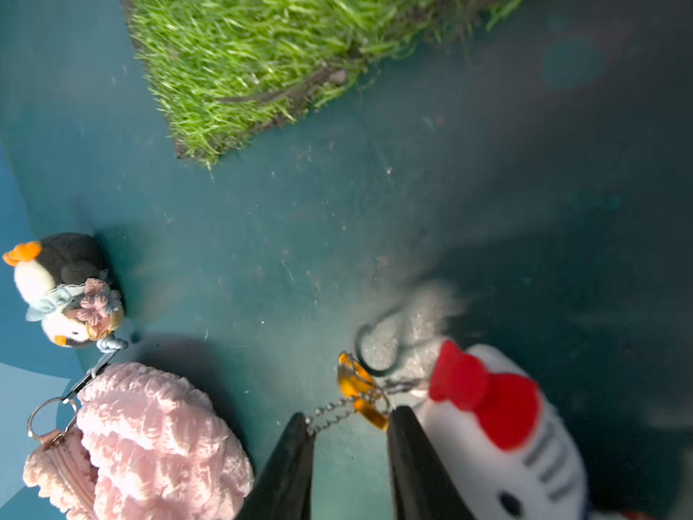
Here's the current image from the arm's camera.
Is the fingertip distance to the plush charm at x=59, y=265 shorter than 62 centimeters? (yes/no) Yes.
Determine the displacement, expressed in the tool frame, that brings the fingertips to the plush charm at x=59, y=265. Left 27.9 centimeters, down 5.0 centimeters, forward 20.4 centimeters.
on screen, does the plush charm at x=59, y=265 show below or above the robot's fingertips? Above.
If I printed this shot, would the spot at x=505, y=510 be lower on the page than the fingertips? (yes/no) Yes.
